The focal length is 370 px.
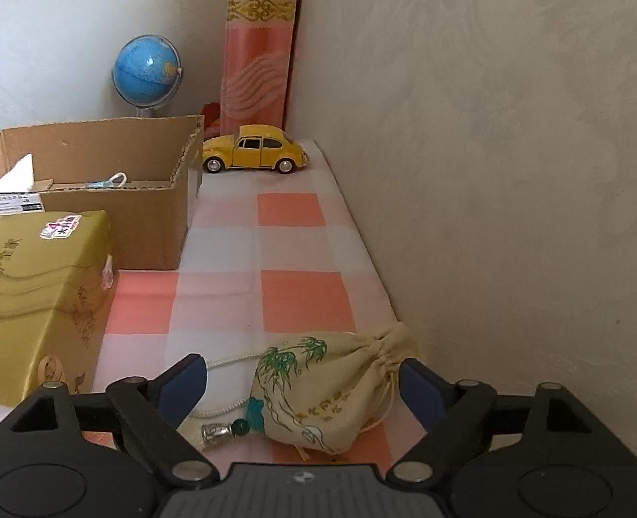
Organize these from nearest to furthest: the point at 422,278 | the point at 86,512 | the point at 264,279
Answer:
the point at 86,512 < the point at 422,278 < the point at 264,279

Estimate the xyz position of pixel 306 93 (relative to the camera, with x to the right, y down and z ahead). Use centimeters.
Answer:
(-1.8, -27.5, 58.0)

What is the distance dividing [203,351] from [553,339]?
16.7cm

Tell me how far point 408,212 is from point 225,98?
0.656m

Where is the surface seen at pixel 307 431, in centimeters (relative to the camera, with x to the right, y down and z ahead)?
(-0.4, 6.7, 13.6)

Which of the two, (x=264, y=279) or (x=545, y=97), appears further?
(x=264, y=279)

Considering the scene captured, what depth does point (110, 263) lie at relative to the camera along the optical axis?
0.661 feet

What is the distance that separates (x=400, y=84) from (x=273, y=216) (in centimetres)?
14.7

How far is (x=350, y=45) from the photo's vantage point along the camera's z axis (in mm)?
345

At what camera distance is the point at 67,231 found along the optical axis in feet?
0.540

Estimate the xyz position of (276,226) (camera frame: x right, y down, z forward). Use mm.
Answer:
(-34, -26, 297)

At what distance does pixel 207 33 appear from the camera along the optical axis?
0.975 metres

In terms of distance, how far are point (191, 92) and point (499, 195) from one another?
1172 mm

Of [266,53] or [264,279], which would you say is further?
[266,53]

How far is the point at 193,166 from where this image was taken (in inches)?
10.87

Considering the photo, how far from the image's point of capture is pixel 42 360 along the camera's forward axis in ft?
0.358

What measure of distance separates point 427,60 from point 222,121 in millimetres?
688

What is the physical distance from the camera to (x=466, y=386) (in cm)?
9.4

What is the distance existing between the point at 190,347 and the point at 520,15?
230 mm

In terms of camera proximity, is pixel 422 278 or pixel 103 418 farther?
pixel 422 278

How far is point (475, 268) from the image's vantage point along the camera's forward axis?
161mm

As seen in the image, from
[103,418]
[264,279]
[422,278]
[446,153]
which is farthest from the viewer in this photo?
[264,279]

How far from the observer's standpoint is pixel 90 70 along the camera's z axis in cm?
94.3
